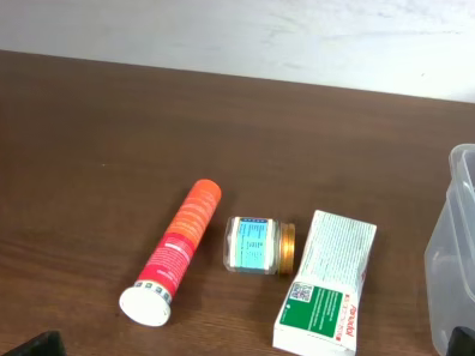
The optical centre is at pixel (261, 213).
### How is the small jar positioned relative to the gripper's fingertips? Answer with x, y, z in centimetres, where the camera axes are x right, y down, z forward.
(-0.1, -1.6, 18.9)

